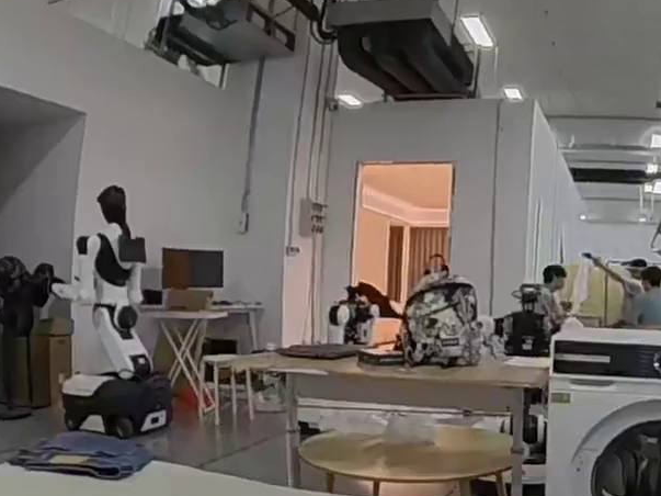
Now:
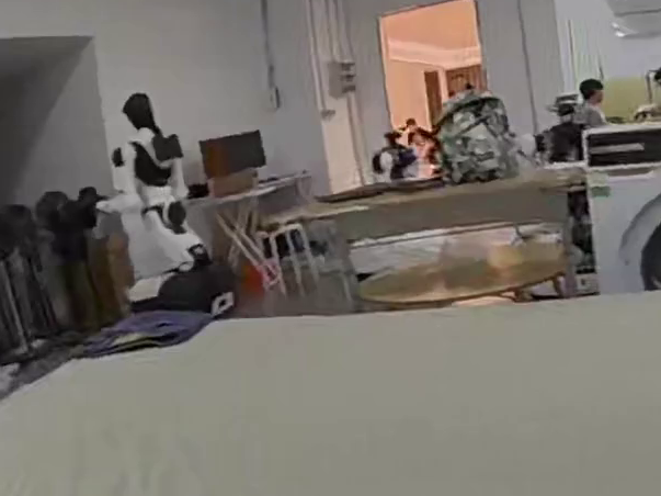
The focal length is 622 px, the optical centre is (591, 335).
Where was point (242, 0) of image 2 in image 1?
[234, 117]
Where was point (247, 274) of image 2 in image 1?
[183, 394]
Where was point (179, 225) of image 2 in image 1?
[127, 330]
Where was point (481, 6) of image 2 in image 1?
[459, 172]
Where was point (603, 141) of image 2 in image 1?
[571, 348]
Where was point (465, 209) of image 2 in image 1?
[422, 391]
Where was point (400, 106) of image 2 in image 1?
[362, 256]
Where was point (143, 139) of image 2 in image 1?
[110, 234]
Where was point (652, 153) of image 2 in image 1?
[618, 367]
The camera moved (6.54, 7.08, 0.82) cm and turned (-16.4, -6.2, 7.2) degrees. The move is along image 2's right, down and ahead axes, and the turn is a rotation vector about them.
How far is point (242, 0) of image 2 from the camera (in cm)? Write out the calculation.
Same point in image 1: (234, 117)
Lens distortion: too large to triangulate
Depth: about 530.4 cm
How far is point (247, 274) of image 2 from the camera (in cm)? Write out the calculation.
Same point in image 1: (183, 394)
Lens distortion: too large to triangulate
Depth: about 437.1 cm
